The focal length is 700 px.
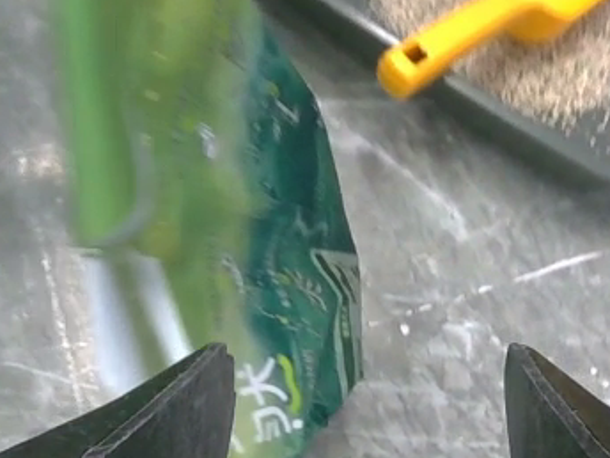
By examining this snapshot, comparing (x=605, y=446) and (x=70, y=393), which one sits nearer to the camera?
(x=605, y=446)

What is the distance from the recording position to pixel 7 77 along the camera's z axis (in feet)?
1.485

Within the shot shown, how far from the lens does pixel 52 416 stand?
399mm

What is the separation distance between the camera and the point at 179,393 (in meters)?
0.115

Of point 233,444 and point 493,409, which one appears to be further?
point 493,409

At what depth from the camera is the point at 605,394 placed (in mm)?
406

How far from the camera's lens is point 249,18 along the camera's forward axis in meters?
0.287

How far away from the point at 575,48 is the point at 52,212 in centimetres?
35.0

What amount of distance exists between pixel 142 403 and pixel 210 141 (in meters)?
0.164

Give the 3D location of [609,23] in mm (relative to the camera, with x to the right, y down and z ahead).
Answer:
(210, -142, 469)

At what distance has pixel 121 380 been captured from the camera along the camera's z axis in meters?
0.197

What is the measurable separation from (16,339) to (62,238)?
0.205ft

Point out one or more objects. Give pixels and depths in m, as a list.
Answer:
- bag [227,208]: 0.271 m

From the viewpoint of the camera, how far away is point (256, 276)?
0.286 m

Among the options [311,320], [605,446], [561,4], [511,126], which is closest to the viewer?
[605,446]

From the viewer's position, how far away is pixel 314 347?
300 millimetres

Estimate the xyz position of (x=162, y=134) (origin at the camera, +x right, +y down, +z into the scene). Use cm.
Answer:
(-4.5, -3.0, 23.5)

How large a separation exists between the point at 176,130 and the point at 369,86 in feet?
0.778
